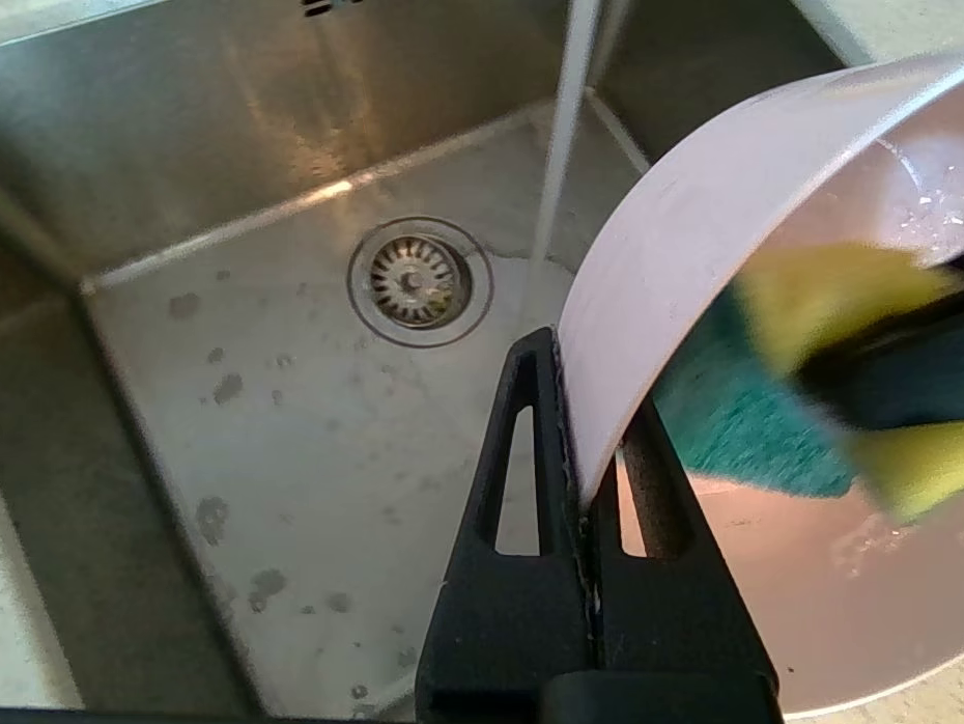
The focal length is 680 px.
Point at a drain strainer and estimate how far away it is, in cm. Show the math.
Pixel: (419, 268)
Edge pixels: (348, 282), (490, 282)
Size in the image = 490 - 348 = 142 px
True size: about 11.7 cm
Depth = focal length * true size / size in the image = 680 * 11.7 / 142 = 56.0 cm
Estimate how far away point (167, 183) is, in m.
0.462
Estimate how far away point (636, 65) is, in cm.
56.1
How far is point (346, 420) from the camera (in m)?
0.516
